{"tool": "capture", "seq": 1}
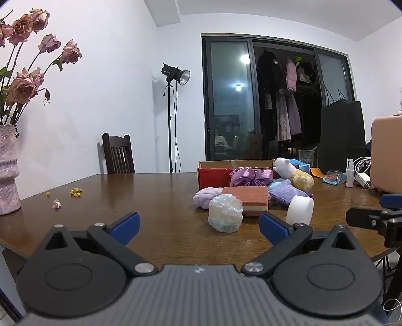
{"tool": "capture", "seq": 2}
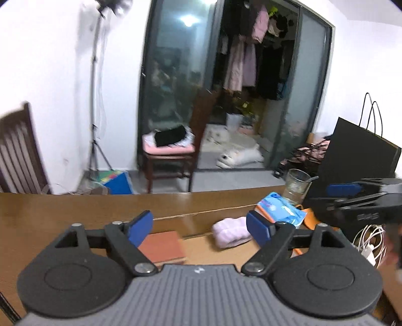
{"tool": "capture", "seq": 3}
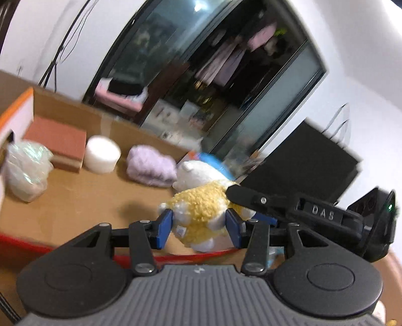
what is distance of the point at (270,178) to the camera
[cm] ~53.3 cm
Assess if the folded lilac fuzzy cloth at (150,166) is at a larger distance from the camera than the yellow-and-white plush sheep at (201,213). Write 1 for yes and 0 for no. 1
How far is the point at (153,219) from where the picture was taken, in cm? ~26.9 cm
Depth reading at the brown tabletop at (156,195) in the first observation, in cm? ~52.2 cm
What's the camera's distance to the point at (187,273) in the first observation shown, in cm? ~5.7 cm
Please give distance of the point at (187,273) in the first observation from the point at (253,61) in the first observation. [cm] ~257.3 cm
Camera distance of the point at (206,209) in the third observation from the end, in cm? ~40.0 cm
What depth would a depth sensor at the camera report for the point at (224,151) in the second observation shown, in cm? ~260.6 cm
